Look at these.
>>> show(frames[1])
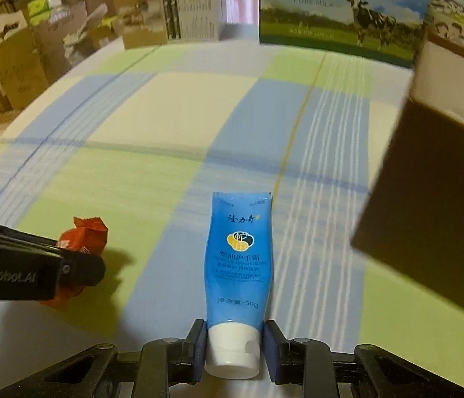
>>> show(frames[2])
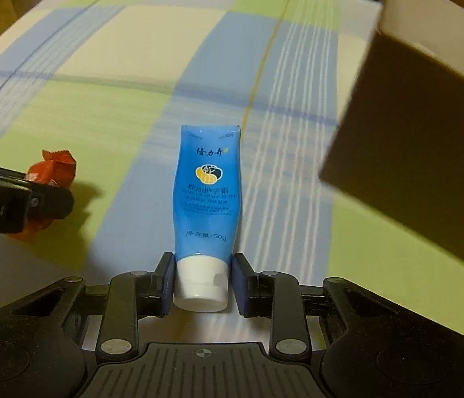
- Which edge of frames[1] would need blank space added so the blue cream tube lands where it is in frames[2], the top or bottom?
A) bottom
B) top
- A) bottom
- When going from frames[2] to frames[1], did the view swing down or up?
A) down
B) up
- B) up
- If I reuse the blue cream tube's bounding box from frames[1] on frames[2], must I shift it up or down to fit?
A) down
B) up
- B) up
